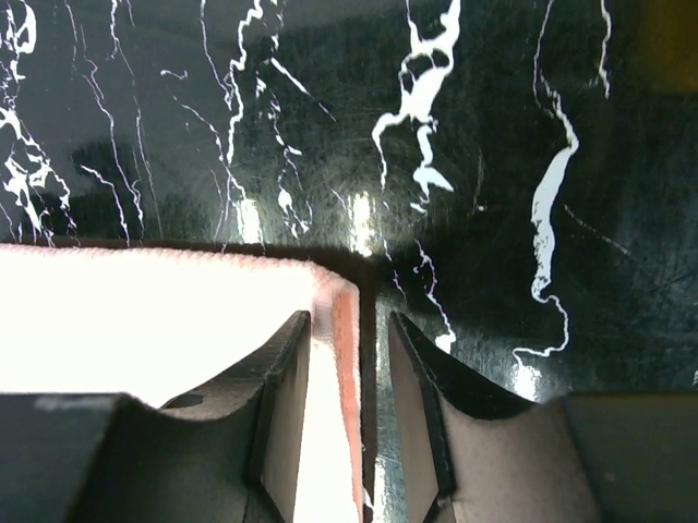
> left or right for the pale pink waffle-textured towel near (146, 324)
left
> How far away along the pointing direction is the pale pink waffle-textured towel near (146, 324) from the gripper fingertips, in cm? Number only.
2.5
